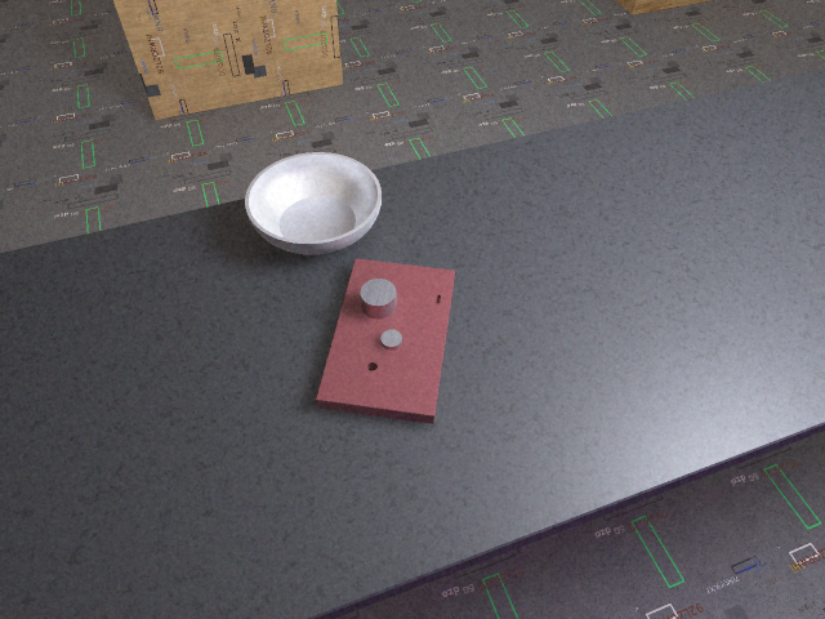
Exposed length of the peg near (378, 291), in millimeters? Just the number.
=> 25
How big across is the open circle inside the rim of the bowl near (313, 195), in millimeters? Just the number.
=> 168
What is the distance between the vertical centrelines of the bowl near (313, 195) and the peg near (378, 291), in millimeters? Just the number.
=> 179
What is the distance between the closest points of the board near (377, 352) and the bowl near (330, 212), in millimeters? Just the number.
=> 18
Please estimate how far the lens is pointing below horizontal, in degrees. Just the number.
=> 52
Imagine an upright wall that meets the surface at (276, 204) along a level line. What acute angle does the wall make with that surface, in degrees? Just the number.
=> 51
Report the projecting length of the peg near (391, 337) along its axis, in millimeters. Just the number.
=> 7
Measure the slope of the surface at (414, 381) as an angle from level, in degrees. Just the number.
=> 0
